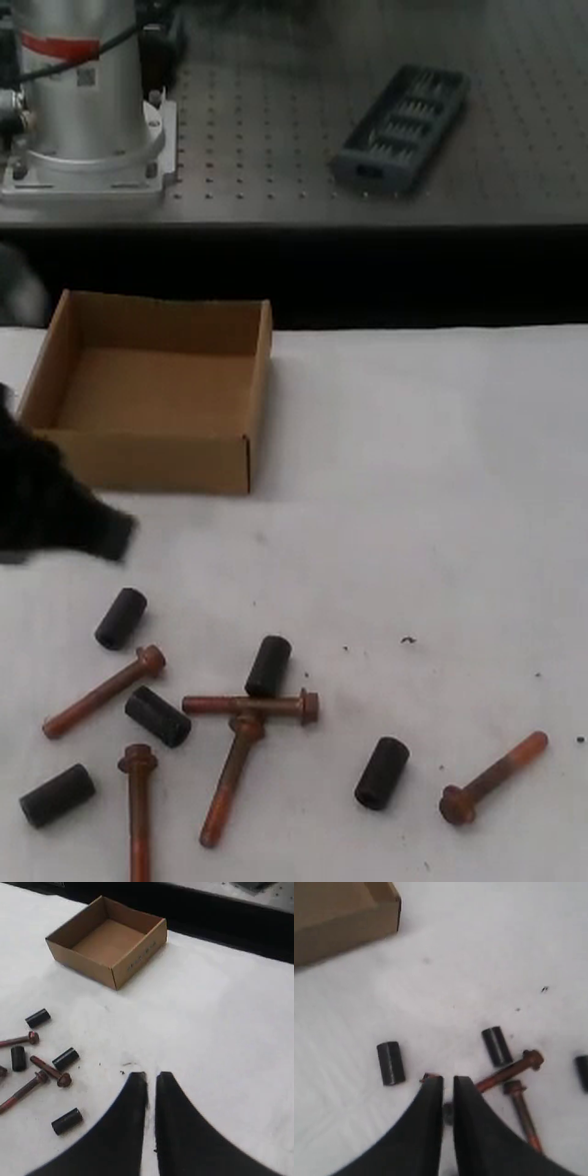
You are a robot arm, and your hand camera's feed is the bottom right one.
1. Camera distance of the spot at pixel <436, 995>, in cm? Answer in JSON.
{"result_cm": 24.6}
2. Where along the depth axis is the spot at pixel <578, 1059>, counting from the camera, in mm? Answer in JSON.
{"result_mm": 245}
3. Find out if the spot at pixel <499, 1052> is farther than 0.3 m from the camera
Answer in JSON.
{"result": false}
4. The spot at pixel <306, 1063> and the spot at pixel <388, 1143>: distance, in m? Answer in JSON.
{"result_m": 0.172}
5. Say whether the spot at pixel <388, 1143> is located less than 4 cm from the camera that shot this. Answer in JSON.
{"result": false}
